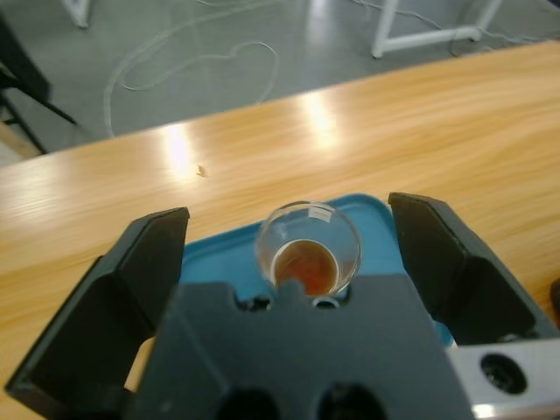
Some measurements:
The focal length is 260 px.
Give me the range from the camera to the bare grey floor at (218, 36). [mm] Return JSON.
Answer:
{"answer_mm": 1762}
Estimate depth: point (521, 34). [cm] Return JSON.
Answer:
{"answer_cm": 164.3}
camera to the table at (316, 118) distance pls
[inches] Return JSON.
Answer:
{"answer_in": 13.4}
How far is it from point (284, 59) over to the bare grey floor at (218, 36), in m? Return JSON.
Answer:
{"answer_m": 0.536}
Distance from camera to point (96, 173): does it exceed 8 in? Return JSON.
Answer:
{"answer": true}
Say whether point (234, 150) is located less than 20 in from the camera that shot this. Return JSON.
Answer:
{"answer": true}
